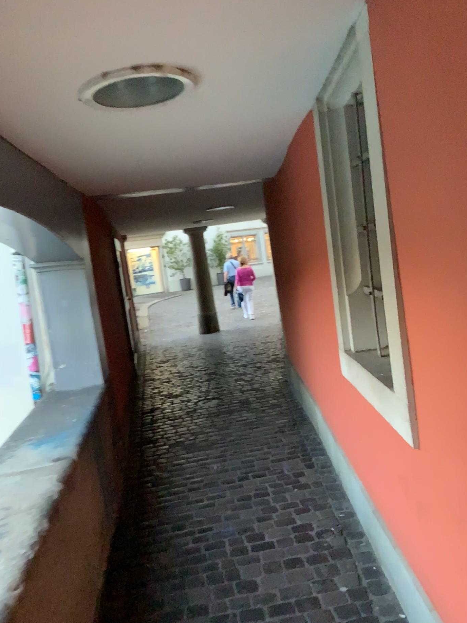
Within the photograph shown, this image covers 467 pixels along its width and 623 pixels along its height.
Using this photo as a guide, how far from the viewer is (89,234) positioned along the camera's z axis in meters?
3.79

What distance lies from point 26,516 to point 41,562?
0.60ft

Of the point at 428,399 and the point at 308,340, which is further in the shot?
the point at 308,340

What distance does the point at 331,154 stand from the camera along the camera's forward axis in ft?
7.92

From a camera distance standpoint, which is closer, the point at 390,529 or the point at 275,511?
the point at 390,529

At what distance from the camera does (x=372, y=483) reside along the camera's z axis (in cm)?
233

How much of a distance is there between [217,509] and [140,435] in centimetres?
158

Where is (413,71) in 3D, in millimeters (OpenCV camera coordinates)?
(384, -515, 1156)

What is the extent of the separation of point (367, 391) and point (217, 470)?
164 centimetres

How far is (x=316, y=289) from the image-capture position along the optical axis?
3.14m

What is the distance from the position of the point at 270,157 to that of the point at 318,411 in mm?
1759

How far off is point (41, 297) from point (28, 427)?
1.09 m

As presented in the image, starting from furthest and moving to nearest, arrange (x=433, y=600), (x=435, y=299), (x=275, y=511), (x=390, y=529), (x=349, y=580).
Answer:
(x=275, y=511), (x=349, y=580), (x=390, y=529), (x=433, y=600), (x=435, y=299)

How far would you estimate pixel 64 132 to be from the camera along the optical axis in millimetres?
2101

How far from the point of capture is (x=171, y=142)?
2.57 meters

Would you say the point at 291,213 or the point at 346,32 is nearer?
the point at 346,32

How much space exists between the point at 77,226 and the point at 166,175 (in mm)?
678

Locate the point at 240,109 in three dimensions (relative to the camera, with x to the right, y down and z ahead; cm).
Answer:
(3, -82, 220)

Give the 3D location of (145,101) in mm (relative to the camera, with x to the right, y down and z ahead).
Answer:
(-305, -729, 1882)

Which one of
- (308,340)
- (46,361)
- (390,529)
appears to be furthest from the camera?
(46,361)

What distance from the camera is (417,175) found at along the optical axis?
1.25 metres

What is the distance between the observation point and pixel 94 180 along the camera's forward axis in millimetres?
3357

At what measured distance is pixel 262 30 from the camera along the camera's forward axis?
1.47 metres
